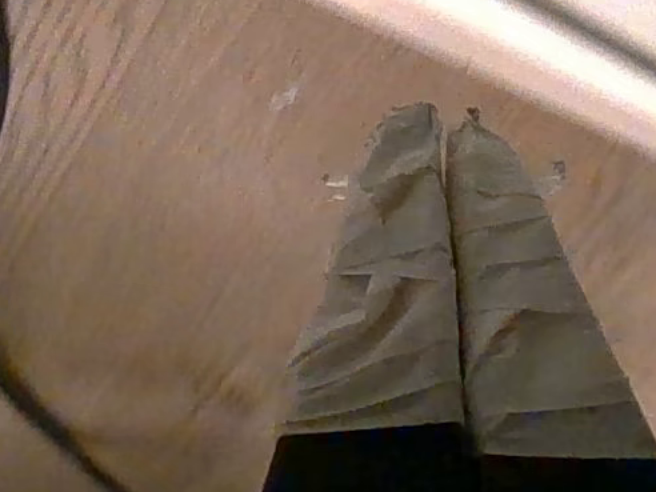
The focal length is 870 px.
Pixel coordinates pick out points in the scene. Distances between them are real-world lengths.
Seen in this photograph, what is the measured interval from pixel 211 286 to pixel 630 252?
300mm

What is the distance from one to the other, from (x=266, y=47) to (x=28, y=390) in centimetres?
24.5

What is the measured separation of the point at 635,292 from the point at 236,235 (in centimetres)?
33.0

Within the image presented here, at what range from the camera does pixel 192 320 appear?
50.1 centimetres

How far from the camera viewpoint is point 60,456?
1.813 ft

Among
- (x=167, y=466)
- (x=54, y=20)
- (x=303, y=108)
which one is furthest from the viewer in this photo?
(x=167, y=466)

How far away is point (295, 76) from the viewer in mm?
395

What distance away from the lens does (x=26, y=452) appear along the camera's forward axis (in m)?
0.539

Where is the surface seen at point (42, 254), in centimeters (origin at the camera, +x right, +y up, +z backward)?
(-13.8, -0.3, -42.6)

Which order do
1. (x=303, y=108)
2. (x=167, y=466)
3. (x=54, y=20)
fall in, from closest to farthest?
(x=54, y=20) < (x=303, y=108) < (x=167, y=466)

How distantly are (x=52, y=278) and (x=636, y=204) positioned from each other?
14.31 inches

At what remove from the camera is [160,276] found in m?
0.466

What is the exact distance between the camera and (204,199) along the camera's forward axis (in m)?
0.434

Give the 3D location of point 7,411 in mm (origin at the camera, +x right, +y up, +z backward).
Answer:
(-180, -91, -502)

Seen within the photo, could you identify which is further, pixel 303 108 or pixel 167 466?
pixel 167 466

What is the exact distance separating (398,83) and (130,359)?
223mm

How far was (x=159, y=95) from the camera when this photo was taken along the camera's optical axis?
0.379 meters

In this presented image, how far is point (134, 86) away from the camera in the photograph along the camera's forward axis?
1.216ft

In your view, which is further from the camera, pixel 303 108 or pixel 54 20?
pixel 303 108

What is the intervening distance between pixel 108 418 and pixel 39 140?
22.2 cm

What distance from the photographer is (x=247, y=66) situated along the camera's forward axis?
1.254 feet

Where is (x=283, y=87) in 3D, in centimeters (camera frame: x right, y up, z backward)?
(-2.1, 7.4, -39.8)
